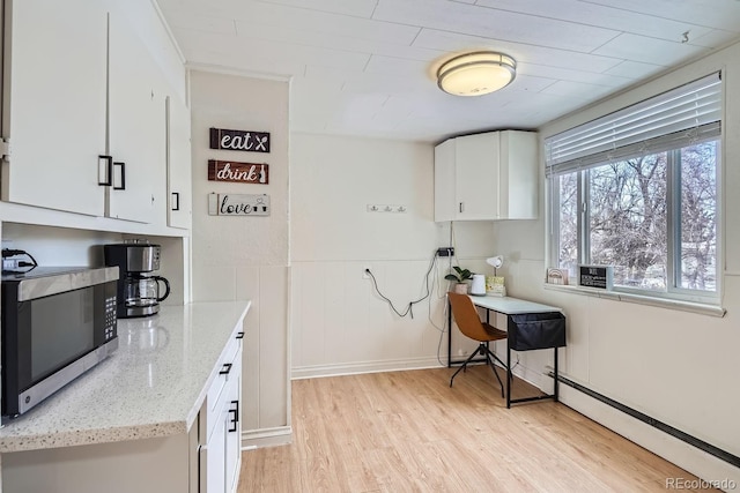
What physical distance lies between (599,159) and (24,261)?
328 centimetres

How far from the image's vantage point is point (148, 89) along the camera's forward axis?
1424mm

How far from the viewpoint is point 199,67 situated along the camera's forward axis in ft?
7.07

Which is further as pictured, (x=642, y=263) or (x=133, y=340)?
(x=642, y=263)

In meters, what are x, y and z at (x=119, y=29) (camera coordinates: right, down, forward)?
(-0.82, -0.71, 1.17)

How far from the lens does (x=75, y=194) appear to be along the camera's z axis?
91 centimetres

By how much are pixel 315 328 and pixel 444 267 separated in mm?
1497

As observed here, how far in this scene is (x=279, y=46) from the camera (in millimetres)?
1923

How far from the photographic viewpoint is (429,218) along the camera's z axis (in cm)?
381

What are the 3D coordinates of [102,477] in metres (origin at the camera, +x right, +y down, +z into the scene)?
(-0.66, 0.57, 0.88)

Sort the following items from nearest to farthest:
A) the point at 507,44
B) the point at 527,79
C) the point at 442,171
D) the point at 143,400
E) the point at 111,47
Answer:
the point at 143,400 < the point at 111,47 < the point at 507,44 < the point at 527,79 < the point at 442,171

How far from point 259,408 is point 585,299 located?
251 centimetres

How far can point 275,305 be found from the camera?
2330 millimetres

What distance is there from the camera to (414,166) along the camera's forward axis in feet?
12.3

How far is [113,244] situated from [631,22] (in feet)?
9.10

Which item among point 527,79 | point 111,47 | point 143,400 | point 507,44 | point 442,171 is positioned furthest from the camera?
point 442,171

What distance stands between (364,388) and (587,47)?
9.71ft

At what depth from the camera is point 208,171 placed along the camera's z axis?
2215 mm

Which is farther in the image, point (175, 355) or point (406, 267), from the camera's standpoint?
point (406, 267)

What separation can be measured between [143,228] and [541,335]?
2774 mm

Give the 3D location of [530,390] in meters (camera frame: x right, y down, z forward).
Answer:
(1.43, 1.29, 3.20)

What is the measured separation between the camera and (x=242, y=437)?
2.23 meters

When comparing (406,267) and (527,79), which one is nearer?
(527,79)
